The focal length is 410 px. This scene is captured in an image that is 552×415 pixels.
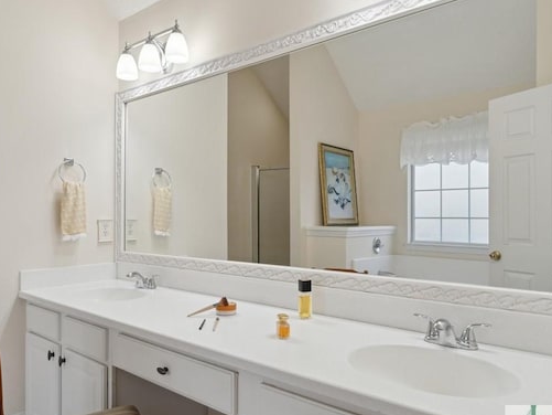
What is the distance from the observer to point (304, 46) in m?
1.75

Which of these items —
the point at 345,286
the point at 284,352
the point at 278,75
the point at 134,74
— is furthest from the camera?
the point at 134,74

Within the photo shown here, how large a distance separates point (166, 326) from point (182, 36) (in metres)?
1.45

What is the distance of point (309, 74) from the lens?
1.77m

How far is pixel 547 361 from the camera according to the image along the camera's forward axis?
1.12 metres

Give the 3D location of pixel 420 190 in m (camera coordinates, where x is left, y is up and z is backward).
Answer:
(-0.52, 0.06, -1.50)

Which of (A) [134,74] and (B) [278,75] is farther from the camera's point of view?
(A) [134,74]

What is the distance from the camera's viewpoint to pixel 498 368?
1086mm

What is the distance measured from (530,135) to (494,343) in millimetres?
632

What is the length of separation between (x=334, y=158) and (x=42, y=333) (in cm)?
164

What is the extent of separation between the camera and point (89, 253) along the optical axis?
2410mm

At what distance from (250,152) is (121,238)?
3.59 ft

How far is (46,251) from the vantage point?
221cm

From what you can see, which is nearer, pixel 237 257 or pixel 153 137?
pixel 237 257

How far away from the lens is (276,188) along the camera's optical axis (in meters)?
1.88

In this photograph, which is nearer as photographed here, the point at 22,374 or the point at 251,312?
the point at 251,312

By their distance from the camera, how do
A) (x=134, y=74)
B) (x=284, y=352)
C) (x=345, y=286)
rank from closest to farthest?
(x=284, y=352) → (x=345, y=286) → (x=134, y=74)

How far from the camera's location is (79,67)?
7.76 feet

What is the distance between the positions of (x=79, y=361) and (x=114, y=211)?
1.02 meters

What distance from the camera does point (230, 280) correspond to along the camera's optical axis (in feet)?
6.42

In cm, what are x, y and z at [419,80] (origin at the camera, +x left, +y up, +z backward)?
(-51, 45, -148)

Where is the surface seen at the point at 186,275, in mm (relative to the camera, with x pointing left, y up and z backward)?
(474, -360, -2164)

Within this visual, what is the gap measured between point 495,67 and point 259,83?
977 millimetres
